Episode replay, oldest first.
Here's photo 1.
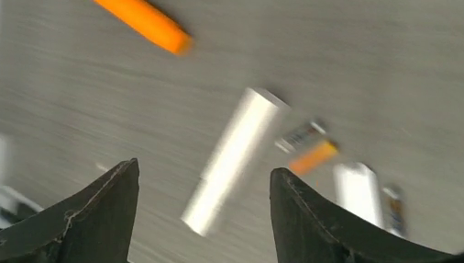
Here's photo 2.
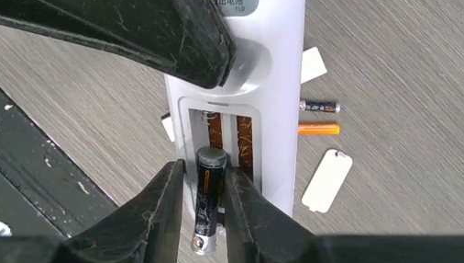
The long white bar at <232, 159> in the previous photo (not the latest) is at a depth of 36.5 centimetres.
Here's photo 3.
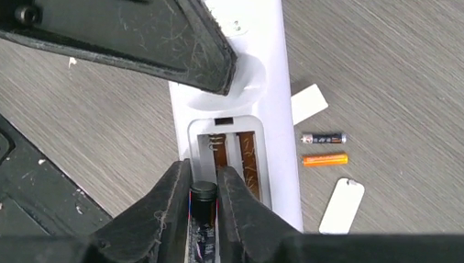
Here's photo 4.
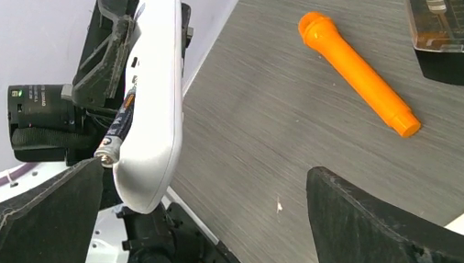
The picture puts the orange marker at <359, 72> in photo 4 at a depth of 51.1 centimetres.
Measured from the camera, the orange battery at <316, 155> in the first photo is 34.9 centimetres away.
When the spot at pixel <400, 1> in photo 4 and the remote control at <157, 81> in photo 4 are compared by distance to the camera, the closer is the remote control at <157, 81> in photo 4.
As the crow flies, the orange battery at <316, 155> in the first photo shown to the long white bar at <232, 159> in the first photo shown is 7.4 centimetres.
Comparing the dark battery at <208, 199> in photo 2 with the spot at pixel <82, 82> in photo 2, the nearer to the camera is the dark battery at <208, 199> in photo 2.
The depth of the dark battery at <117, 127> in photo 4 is 16.3 centimetres.
